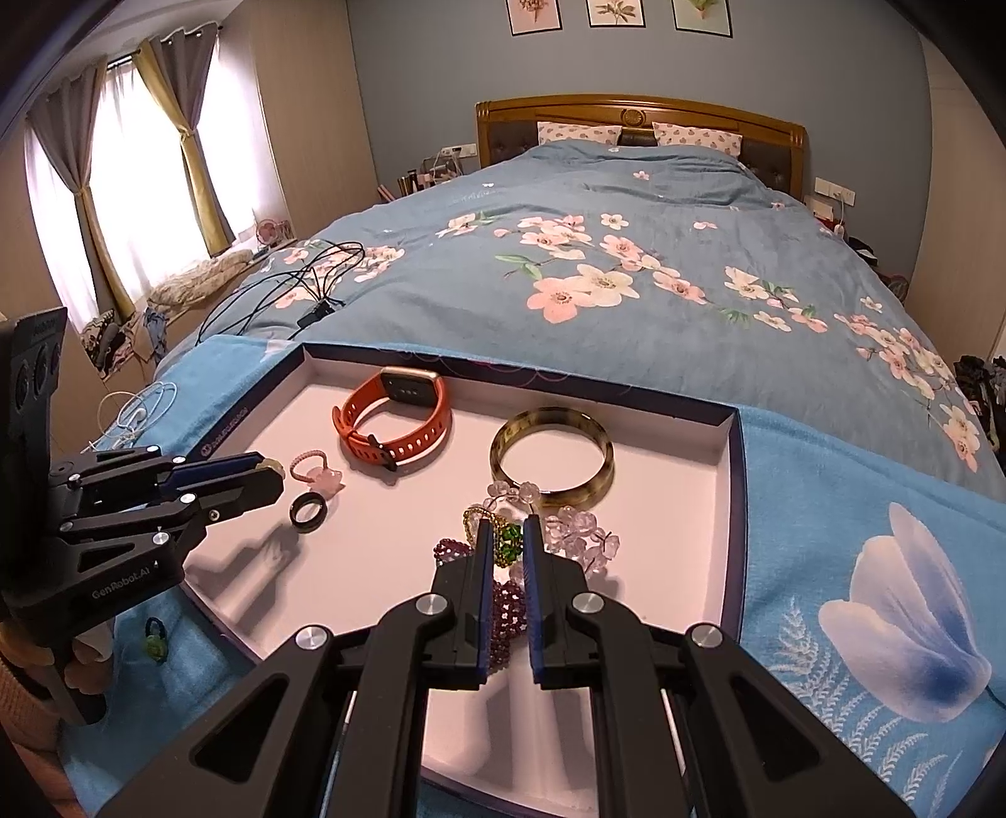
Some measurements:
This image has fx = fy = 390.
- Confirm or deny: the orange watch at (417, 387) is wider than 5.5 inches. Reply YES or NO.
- NO.
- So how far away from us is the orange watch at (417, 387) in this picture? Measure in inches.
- 8.8 inches.
